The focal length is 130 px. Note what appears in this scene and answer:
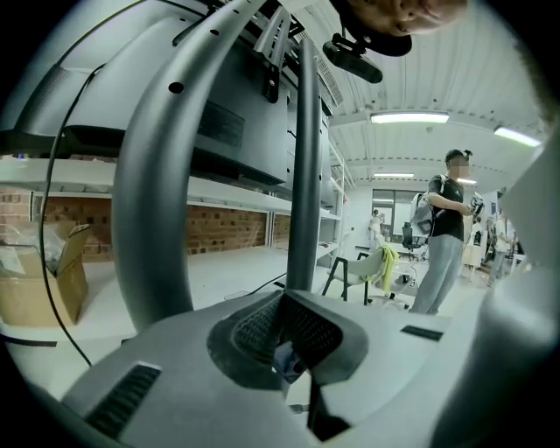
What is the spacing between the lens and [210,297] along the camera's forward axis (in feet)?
1.48

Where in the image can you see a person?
[446, 236]

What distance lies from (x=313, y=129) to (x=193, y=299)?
62.1cm

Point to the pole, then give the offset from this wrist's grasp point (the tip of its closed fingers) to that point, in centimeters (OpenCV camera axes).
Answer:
[304,175], offset (3.0, -13.3, 9.0)

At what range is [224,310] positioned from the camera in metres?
0.07

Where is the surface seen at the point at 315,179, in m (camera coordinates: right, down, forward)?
(0.056, -0.073, 0.201)

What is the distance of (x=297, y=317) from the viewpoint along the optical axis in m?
0.08

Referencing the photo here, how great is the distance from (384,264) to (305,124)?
116.3cm

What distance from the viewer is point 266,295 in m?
0.10

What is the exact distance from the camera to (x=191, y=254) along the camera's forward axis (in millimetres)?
909

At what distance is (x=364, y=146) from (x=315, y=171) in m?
3.48

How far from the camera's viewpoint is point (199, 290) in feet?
1.54

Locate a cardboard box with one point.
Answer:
(66, 297)

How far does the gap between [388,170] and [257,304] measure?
466.5cm

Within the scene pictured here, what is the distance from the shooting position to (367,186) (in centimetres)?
426.9

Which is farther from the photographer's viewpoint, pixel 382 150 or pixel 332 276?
pixel 382 150

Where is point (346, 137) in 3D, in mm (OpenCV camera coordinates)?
(1422, -1879, 2347)

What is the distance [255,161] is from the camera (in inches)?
7.82

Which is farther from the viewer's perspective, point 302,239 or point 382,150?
point 382,150

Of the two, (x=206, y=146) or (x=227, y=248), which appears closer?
(x=206, y=146)
